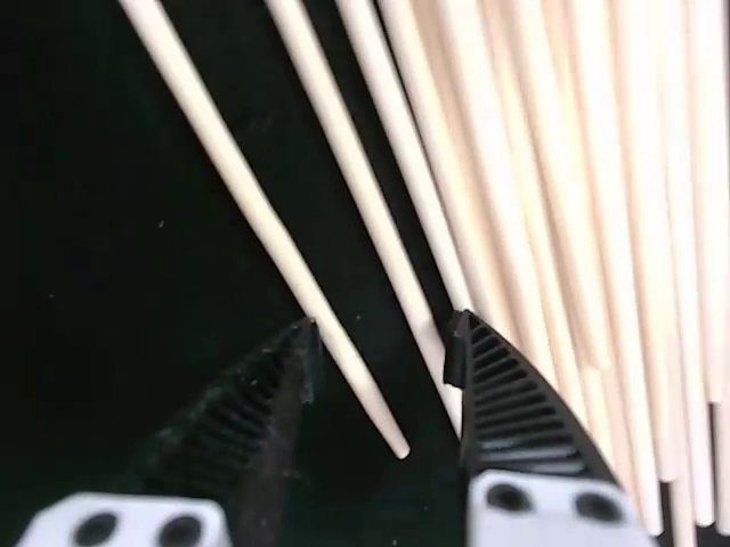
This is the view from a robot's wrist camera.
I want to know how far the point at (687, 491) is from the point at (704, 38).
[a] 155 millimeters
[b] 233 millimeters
a
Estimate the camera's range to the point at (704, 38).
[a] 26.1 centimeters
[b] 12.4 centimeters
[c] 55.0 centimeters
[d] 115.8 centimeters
b
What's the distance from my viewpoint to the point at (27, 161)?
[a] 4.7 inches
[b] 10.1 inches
a
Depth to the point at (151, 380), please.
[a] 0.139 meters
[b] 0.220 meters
a
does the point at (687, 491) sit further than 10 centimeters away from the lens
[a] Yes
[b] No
a
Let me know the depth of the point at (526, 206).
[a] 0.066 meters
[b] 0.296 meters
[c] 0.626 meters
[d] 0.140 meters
d
